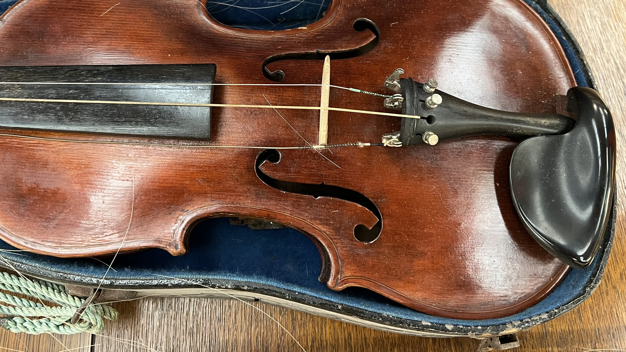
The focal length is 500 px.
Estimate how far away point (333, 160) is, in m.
0.285
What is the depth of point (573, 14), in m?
0.375
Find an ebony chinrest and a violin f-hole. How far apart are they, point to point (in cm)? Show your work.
Ebony chinrest: pixel (569, 181), depth ≈ 26.9 cm
Violin f-hole: pixel (320, 192), depth ≈ 28.6 cm
Gap in the image plane ≈ 13.3 cm
Depth gap = 28.6 - 26.9 = 1.7 cm
Total distance = √(gap in the image plane² + depth gap²) = √(13.3² + 1.7²) = 13.4 cm
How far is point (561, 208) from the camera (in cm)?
26.8
